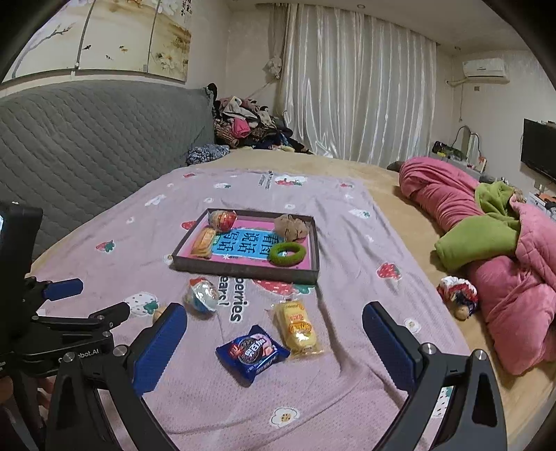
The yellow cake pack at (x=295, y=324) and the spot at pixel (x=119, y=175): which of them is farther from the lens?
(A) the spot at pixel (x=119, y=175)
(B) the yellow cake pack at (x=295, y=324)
A
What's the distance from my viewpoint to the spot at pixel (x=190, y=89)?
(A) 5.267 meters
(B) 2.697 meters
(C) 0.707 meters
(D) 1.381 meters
D
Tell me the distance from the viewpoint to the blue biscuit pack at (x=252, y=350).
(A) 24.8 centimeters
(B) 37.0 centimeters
A
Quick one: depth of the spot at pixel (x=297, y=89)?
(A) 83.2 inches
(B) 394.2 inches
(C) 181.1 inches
A
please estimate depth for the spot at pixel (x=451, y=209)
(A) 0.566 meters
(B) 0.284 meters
A
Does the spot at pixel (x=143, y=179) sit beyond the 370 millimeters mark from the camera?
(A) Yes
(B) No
A
